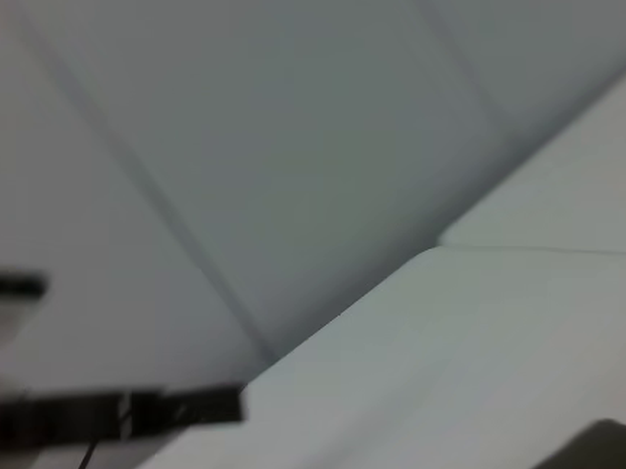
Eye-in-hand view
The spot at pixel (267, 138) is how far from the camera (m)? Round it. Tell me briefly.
From the lens, the spot at pixel (267, 138) is about 0.93 m away.

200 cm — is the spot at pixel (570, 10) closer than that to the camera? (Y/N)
Y

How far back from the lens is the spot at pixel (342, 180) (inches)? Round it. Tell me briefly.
From where the picture was taken, the spot at pixel (342, 180) is about 38 in away.

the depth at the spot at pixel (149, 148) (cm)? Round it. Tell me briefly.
Looking through the camera, the spot at pixel (149, 148) is about 89 cm away.

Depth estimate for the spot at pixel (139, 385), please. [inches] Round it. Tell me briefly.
The spot at pixel (139, 385) is at a depth of 35 in.

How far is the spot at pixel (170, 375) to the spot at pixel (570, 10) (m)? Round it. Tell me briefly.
distance from the spot at pixel (170, 375) to the spot at pixel (570, 10) is roughly 0.64 m

